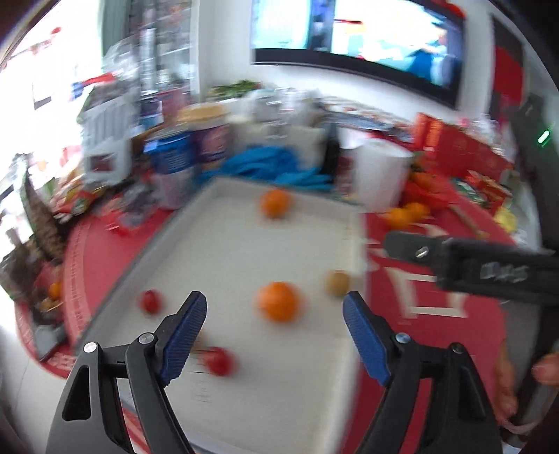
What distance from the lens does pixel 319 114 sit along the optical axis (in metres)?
0.276

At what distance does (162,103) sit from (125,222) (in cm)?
19.3

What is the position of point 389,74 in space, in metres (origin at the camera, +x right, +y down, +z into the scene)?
(0.927, -1.319, 1.166)

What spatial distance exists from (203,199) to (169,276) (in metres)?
0.113

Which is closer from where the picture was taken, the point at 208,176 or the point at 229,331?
the point at 229,331

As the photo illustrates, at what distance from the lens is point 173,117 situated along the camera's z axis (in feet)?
0.889

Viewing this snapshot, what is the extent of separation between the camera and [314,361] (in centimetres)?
14.8

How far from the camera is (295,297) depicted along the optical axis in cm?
16.1

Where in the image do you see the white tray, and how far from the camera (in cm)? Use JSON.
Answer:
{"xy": [147, 251], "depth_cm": 18.7}

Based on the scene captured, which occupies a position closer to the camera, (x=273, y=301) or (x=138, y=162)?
(x=273, y=301)

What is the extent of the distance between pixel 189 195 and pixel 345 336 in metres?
0.252

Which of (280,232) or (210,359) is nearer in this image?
(210,359)

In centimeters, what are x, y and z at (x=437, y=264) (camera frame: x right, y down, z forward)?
(6.4, 1.0, 6.7)

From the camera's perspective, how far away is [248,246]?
235 millimetres

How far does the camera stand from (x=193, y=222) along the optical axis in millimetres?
256

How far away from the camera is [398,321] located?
0.174 meters

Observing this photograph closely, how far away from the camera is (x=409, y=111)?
4.434 ft

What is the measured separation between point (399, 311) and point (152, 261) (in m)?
0.257

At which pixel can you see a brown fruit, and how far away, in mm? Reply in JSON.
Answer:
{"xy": [337, 283], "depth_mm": 180}
